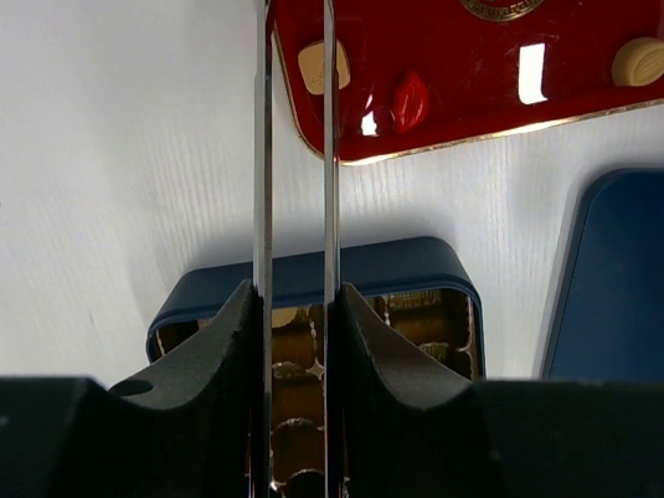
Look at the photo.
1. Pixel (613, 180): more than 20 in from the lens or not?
no
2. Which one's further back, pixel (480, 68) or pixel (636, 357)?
pixel (636, 357)
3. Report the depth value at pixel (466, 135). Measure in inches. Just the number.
10.1
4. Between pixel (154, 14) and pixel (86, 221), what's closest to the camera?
pixel (154, 14)
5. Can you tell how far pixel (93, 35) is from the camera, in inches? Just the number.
10.0
